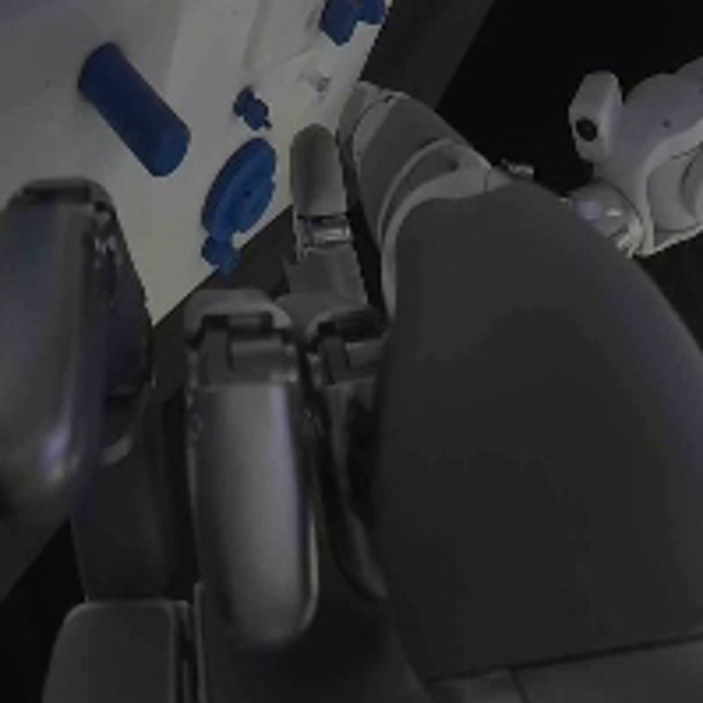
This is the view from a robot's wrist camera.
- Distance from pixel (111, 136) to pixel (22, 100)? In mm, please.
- 46 mm.
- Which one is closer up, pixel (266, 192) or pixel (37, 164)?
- Pixel (37, 164).
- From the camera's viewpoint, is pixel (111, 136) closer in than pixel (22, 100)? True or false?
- False.
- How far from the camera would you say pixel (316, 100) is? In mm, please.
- 323 mm.
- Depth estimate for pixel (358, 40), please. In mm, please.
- 320 mm.
